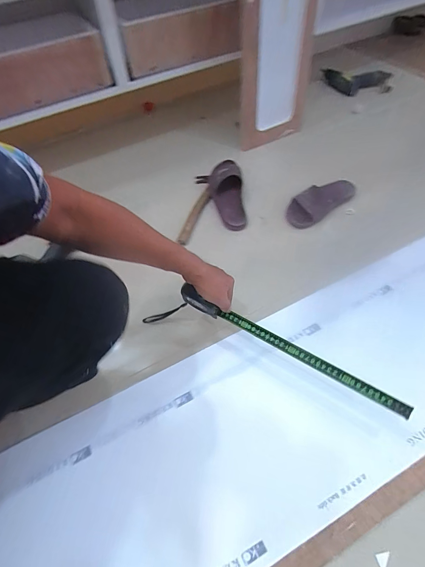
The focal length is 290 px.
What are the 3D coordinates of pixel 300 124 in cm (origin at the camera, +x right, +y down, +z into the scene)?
(28.9, -52.9, 102.4)

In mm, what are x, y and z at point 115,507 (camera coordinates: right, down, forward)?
(-169, 387, 461)

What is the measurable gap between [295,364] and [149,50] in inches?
41.51

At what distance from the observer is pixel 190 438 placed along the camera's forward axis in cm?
52.1

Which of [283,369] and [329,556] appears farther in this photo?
[283,369]

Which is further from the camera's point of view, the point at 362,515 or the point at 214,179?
the point at 214,179

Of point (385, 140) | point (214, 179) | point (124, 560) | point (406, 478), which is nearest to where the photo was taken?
point (124, 560)

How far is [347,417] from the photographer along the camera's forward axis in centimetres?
53.3

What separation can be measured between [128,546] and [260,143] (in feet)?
3.836

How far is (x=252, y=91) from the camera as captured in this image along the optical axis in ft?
2.951

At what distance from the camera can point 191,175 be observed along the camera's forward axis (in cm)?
93.9

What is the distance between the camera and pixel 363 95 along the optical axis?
124.2cm

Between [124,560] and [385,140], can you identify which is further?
[385,140]

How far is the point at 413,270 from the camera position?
0.730 meters

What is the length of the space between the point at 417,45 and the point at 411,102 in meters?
0.591

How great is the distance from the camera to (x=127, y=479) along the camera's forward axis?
1.592 ft

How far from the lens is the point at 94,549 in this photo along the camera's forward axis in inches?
16.76

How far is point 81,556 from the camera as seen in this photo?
0.419 meters

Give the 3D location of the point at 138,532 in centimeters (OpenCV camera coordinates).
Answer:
(-12.4, 41.2, 44.2)

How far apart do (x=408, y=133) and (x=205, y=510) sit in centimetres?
140.1

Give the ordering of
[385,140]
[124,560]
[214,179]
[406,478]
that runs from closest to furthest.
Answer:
[124,560] < [406,478] < [214,179] < [385,140]

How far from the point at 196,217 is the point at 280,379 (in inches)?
19.20

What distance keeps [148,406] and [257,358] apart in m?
0.247
